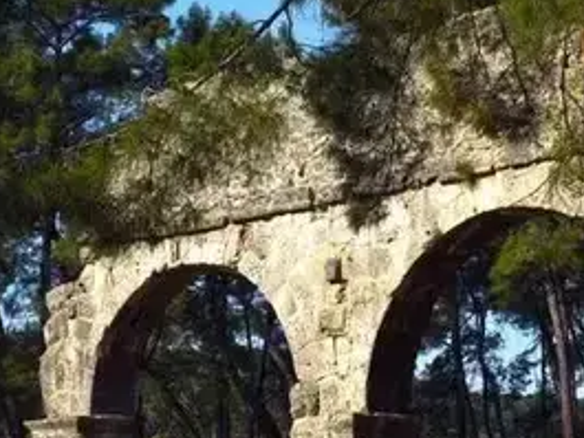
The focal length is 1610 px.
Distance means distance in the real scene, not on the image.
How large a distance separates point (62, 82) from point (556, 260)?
7266 millimetres

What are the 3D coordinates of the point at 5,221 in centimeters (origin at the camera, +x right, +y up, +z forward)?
(-173, -1, 1003)

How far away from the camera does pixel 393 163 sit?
1338cm

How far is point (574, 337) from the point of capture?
3180 centimetres

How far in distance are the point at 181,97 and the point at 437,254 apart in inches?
152

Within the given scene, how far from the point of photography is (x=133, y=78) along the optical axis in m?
22.5

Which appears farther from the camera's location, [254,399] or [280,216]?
[254,399]

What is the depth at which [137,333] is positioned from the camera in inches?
631

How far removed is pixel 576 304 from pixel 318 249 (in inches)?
708

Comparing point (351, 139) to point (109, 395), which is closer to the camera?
point (351, 139)

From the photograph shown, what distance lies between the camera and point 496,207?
12.6 m

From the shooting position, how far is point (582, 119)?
1196 centimetres

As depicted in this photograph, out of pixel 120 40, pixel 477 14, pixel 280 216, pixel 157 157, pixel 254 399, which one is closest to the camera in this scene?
pixel 157 157

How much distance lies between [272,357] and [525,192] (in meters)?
15.8

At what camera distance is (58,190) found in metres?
9.86

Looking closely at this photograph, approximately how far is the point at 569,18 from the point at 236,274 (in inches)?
250

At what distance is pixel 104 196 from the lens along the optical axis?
10083 millimetres

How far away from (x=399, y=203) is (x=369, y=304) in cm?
89

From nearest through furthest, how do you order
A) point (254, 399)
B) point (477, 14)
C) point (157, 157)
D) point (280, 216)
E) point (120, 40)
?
point (157, 157) → point (477, 14) → point (280, 216) → point (120, 40) → point (254, 399)

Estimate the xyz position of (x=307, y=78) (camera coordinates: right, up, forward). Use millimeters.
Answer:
(106, 915, 10500)

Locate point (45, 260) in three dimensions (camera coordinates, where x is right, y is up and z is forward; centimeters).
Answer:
(-355, -61, 2386)

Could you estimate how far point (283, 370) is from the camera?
2708 centimetres

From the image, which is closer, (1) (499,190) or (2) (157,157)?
(2) (157,157)
